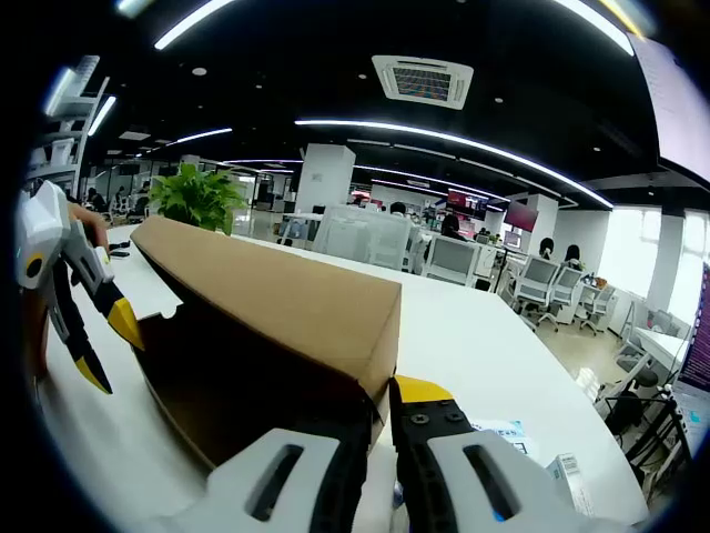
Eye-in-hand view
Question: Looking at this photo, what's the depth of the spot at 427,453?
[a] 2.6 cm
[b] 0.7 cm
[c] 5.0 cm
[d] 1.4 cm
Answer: [c]

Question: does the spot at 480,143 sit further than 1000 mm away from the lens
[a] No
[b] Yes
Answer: [b]

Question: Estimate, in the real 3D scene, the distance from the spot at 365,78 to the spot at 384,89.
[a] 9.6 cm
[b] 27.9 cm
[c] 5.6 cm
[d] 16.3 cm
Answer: [b]

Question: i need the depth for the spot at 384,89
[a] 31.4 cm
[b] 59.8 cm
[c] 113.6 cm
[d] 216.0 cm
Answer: [d]

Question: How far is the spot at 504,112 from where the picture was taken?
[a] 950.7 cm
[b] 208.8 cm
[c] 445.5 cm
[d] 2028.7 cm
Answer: [b]

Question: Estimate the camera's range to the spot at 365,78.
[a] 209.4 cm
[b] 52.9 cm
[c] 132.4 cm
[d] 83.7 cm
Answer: [a]

